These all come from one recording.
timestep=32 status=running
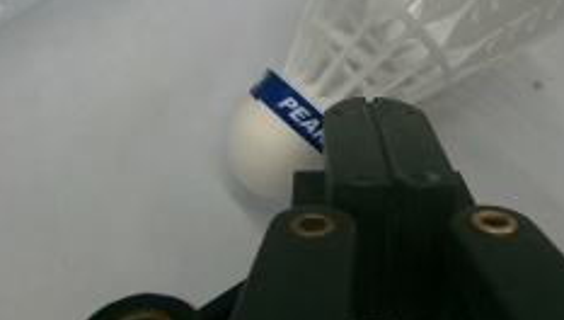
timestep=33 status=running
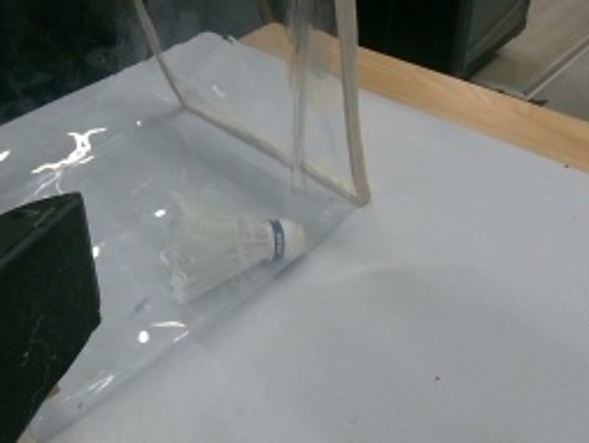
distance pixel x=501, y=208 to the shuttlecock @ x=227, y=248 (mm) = 182
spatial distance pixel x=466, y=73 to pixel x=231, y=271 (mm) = 1605
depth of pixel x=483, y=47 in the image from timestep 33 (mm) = 1689
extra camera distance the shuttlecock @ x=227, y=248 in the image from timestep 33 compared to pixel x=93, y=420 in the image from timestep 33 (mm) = 74
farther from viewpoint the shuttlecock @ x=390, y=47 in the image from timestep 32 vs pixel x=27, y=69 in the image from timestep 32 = pixel x=27, y=69 in the image from timestep 32
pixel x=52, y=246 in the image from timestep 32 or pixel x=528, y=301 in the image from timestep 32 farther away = pixel x=52, y=246 in the image from timestep 32
